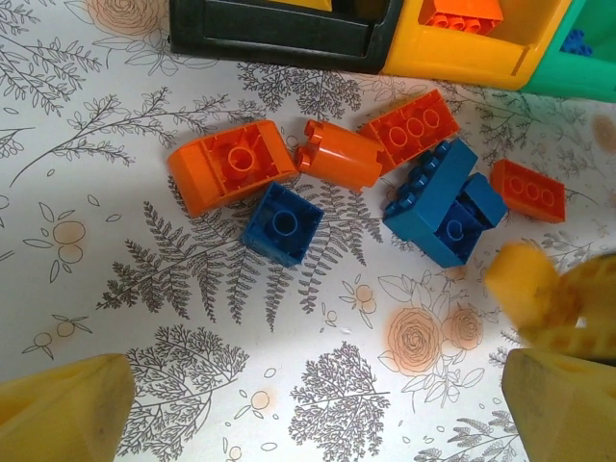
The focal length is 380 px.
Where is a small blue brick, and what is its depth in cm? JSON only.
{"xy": [281, 222], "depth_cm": 19.2}
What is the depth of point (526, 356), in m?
0.084
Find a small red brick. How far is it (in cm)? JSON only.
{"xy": [526, 190], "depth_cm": 27.5}
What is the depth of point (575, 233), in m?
0.303
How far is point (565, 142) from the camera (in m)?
0.323
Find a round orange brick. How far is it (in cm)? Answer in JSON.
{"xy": [339, 154], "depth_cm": 20.0}
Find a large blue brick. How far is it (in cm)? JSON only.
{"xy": [443, 202], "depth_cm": 21.7}
